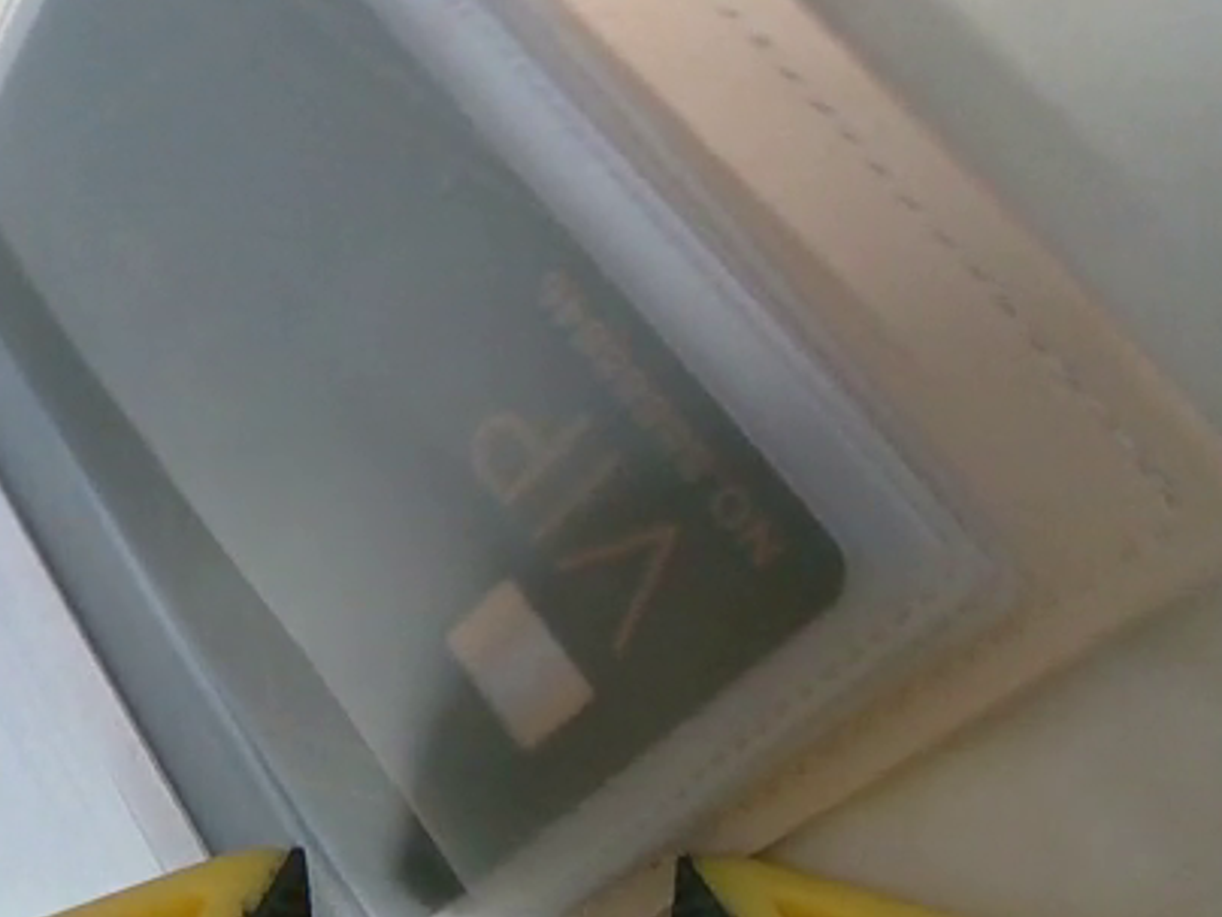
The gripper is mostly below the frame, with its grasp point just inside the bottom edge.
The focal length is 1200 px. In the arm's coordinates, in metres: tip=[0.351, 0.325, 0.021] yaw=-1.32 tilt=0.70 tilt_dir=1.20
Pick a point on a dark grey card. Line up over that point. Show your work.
Dark grey card: pixel (397, 416)
Where the gripper would land: (495, 907)
Gap right in the picture ≈ -0.010 m
Gap up in the picture ≈ 0.039 m
Picture right, in the arm's axes = (cos(yaw), sin(yaw)) = (cos(-1.32), sin(-1.32)) = (0.248, -0.969)
Picture up, in the arm's axes = (-sin(yaw), cos(yaw)) = (0.969, 0.248)
Move = gap right × picture right + gap up × picture up = -0.010 × (0.248, -0.969) + 0.039 × (0.969, 0.248) = (0.035, 0.019) m
New position = tip + move = (0.351, 0.325) + (0.035, 0.019) = (0.386, 0.344) m
Distance to move = √(0.035² + 0.019²) = 0.040 m
Lined up already (within 0.02 m)? 0.040 ≥ 0.02, so no
